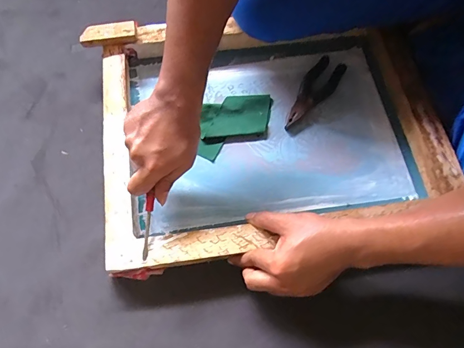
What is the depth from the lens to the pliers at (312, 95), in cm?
58.0
